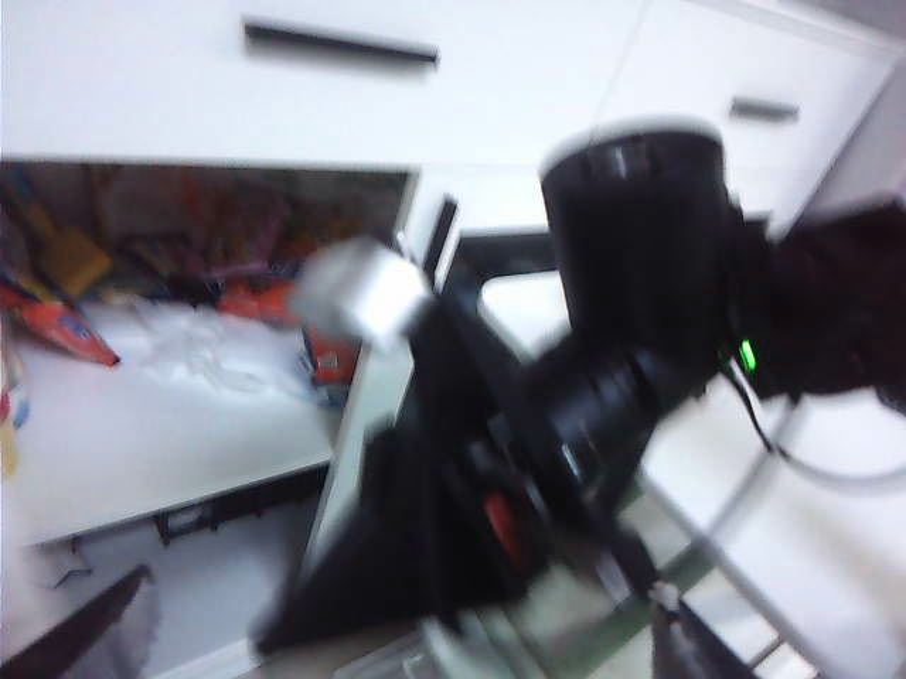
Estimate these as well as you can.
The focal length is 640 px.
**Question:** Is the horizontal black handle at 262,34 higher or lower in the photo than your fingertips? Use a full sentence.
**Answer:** The horizontal black handle at 262,34 is higher in the photo.

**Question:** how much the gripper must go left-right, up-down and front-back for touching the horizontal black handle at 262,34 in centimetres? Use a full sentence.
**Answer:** The move that takes the tool tip to the horizontal black handle at 262,34, in its own frame, is 12.3 centimetres to the left, 5.1 centimetres up and 38.9 centimetres forward.

